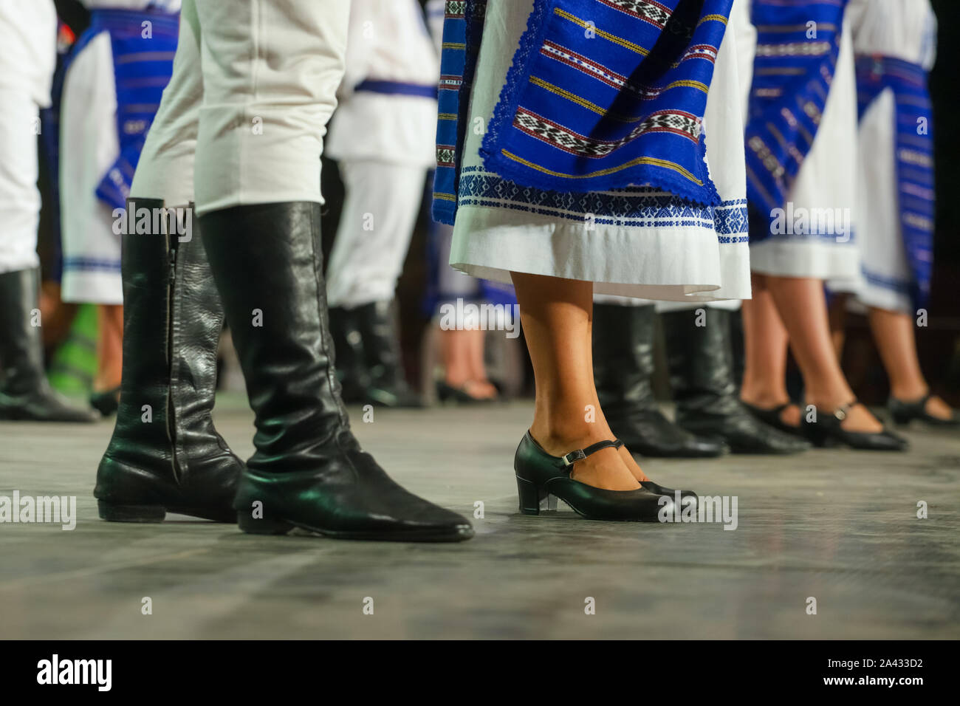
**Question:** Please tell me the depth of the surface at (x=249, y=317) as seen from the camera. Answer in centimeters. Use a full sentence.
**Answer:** From the lens, the surface at (x=249, y=317) is about 190.8 centimeters away.

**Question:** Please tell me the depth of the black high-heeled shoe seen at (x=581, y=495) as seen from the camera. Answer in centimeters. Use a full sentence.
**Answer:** From the lens, the black high-heeled shoe seen at (x=581, y=495) is about 210.0 centimeters away.

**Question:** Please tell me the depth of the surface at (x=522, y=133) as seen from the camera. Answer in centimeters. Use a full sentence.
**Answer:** From the lens, the surface at (x=522, y=133) is about 210.2 centimeters away.

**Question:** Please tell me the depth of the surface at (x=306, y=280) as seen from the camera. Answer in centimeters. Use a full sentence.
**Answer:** From the lens, the surface at (x=306, y=280) is about 192.2 centimeters away.

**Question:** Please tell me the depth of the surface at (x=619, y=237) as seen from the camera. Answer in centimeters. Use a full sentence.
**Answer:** From the lens, the surface at (x=619, y=237) is about 213.1 centimeters away.

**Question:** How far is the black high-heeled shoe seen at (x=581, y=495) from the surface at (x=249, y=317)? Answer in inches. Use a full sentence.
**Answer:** Measured in 3D, the distance from the black high-heeled shoe seen at (x=581, y=495) to the surface at (x=249, y=317) is 19.2 inches.

